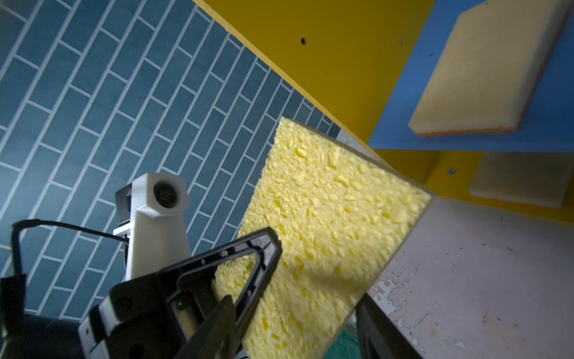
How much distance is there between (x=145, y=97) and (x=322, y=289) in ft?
1.836

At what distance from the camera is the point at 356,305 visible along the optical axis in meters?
0.082

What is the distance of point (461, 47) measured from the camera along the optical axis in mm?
177

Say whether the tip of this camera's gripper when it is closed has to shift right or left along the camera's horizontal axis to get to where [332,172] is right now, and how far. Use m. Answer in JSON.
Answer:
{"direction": "right", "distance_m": 0.019}

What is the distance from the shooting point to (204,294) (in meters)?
0.120

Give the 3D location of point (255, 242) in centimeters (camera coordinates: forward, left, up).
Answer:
(10.7, 2.0, -2.7)

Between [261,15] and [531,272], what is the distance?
0.349 m

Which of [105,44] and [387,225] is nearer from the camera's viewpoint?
[387,225]

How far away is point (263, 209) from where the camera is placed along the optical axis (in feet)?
0.367

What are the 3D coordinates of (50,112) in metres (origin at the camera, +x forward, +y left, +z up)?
(0.405, 0.482, 0.141)

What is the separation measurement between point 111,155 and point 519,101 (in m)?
0.642

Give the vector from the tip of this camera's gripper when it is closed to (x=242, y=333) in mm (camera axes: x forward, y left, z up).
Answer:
(12, 25, -22)

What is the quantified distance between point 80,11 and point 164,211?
0.533 metres

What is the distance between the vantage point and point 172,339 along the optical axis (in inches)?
4.35

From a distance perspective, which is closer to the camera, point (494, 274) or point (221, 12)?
point (221, 12)

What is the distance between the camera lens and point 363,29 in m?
0.228

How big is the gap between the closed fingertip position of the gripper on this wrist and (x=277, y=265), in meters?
0.017

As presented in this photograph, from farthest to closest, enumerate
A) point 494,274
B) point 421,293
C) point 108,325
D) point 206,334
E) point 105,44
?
point 105,44 > point 421,293 > point 494,274 > point 108,325 > point 206,334

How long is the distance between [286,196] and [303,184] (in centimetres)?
1.2

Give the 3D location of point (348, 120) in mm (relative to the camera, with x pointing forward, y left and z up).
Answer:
(242, -68, 75)

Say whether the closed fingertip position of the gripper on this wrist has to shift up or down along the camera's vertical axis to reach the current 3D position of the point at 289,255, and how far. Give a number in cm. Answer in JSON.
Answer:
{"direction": "up", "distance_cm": 1.9}

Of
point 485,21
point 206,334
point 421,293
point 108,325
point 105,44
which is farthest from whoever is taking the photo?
point 105,44

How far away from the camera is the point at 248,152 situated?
573 millimetres

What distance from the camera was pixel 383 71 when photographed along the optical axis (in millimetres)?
249

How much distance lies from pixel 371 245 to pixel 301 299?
4.1 cm

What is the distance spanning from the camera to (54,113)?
1.334 ft
